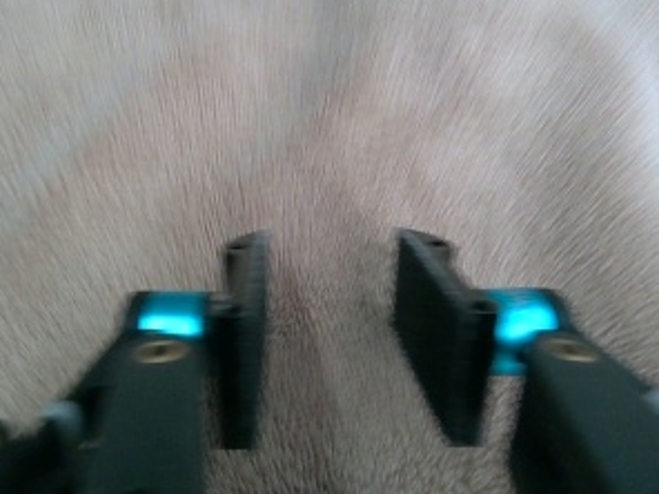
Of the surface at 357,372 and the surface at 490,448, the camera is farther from the surface at 357,372.
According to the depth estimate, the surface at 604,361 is 2.8 inches from the camera.
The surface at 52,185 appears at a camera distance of 5.8 inches.
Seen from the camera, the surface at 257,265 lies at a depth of 3.6 inches.
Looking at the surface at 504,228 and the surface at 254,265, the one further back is the surface at 504,228.
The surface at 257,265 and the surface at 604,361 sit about 2.2 inches from each other.
